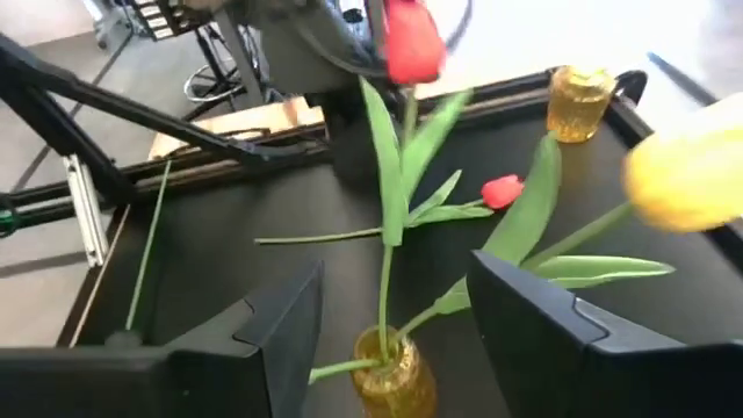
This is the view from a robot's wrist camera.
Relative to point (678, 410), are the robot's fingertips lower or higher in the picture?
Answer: higher
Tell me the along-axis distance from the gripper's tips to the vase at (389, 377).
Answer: about 10.4 centimeters
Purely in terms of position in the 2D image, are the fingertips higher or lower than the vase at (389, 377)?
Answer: higher
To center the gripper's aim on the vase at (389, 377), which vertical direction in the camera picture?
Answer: down
